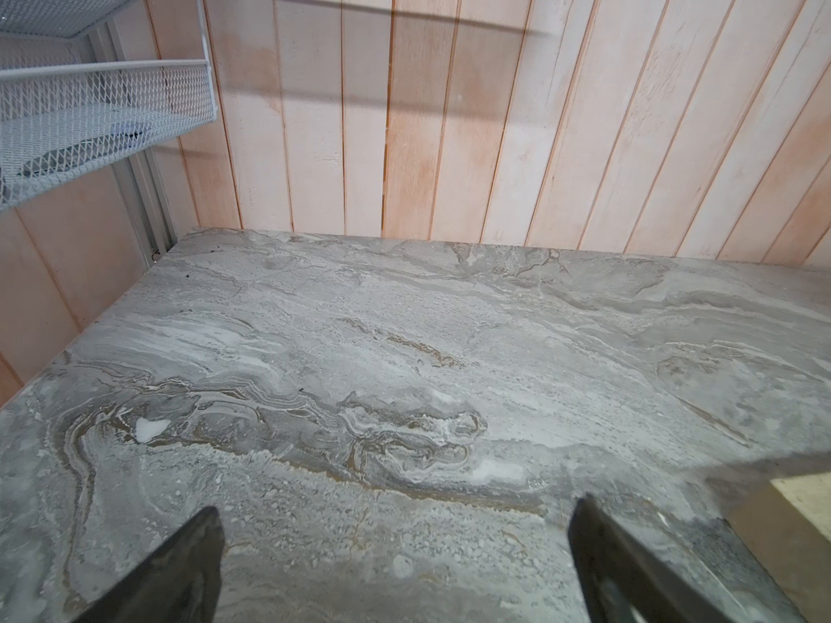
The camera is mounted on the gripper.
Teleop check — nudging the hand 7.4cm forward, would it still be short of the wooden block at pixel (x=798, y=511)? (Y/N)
N
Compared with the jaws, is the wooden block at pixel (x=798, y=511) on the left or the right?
right
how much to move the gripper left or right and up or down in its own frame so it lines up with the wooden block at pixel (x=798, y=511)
right 20.3cm, down 7.2cm
